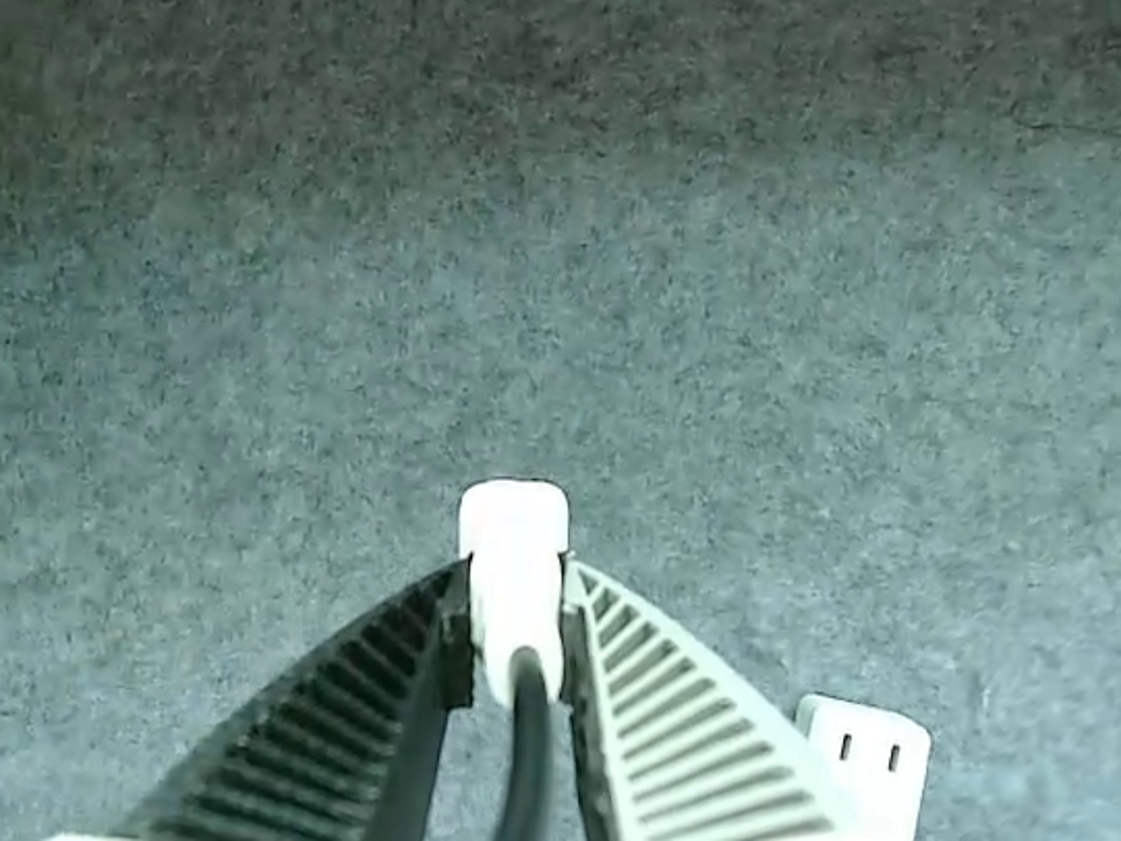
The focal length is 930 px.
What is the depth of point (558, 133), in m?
0.281
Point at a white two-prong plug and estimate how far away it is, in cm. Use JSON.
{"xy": [512, 547], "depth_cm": 12.7}
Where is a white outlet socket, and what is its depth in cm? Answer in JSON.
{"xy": [867, 744], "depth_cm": 23.2}
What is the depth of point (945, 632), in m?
0.256
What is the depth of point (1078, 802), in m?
0.248
